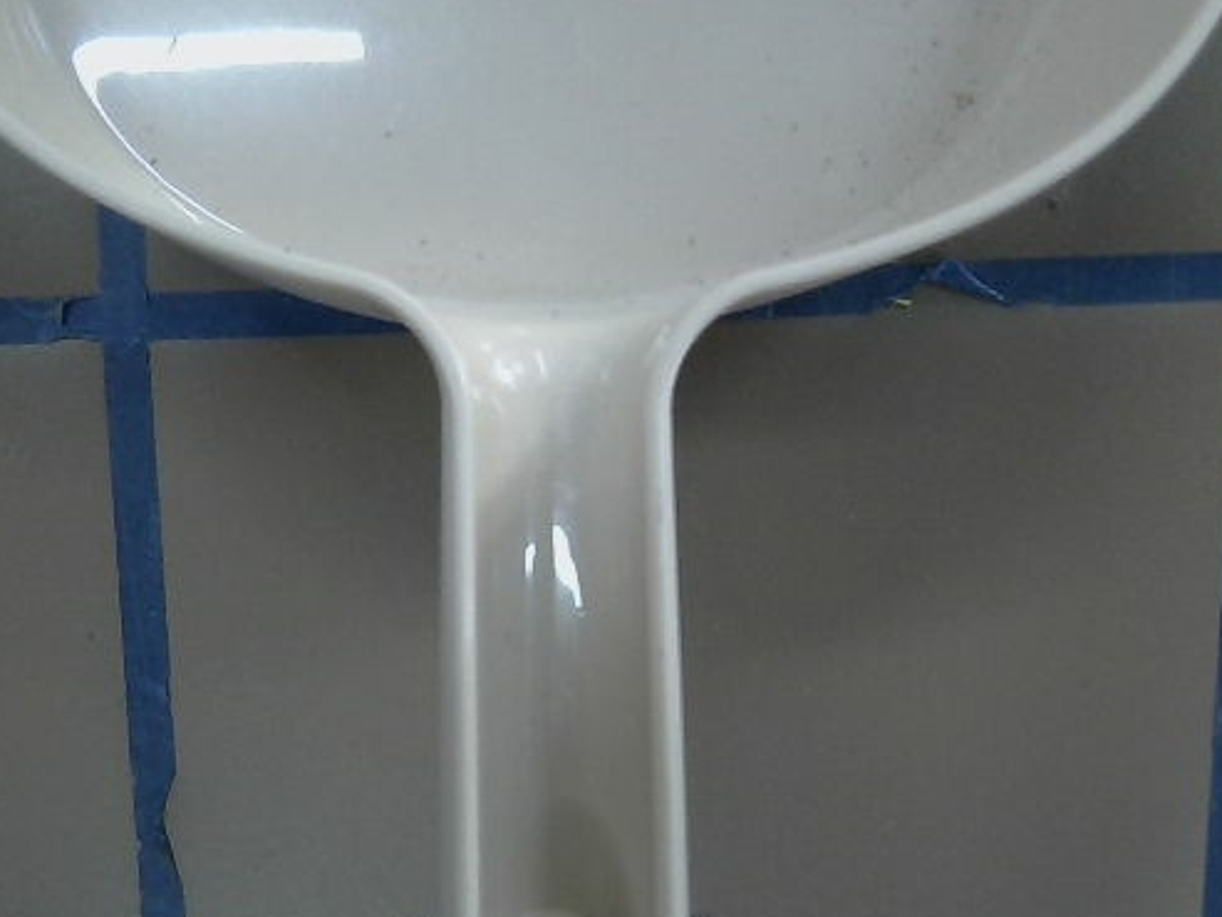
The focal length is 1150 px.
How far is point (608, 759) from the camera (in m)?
0.149
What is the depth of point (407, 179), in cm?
21.5
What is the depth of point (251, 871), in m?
0.261
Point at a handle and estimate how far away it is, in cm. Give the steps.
Pixel: (563, 653)
Edges: (445, 747), (681, 742)
Apparent span = sqrt((681 - 445)**2 + (747 - 742)**2) = 236 px
Real span ~ 3.0 cm
Distance from the camera = focal length * real span / apparent span = 1150 * 3.0 / 236 = 14.6 cm
